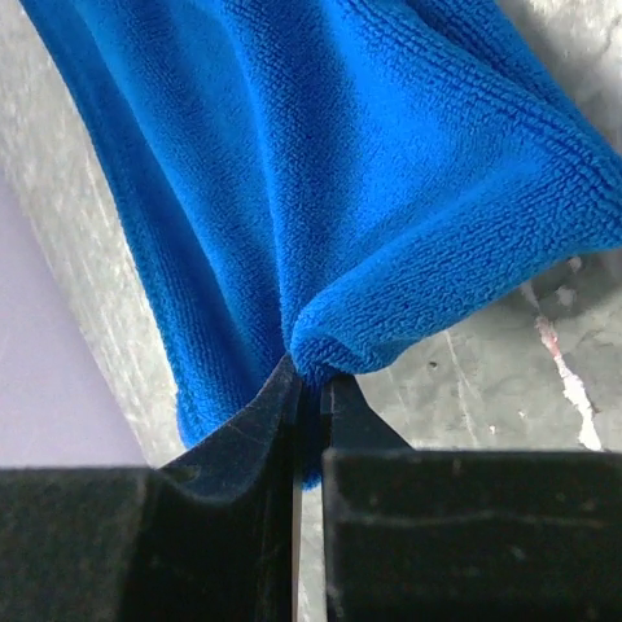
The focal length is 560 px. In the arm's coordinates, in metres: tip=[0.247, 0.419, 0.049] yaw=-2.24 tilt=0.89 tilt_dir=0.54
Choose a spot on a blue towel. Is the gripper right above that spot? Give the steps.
Blue towel: at (360, 167)
Spot straight below the gripper: (419, 323)
Gap right in the image ≈ -0.008 m
Gap up in the image ≈ 0.049 m
Image right, in the arm's axes = (cos(yaw), sin(yaw)) = (cos(-2.24), sin(-2.24)) = (-0.620, -0.784)
Image up, in the arm's axes = (-sin(yaw), cos(yaw)) = (0.784, -0.620)
Move = gap right × image right + gap up × image up = -0.008 × (-0.620, -0.784) + 0.049 × (0.784, -0.620) = (0.043, -0.024) m
Target = tip + move = (0.247, 0.419) + (0.043, -0.024) = (0.290, 0.395) m
Length of the move = √(0.043² + (-0.024)²) = 0.049 m
Lined up (within 0.02 m)? 0.049 ≥ 0.02, so no
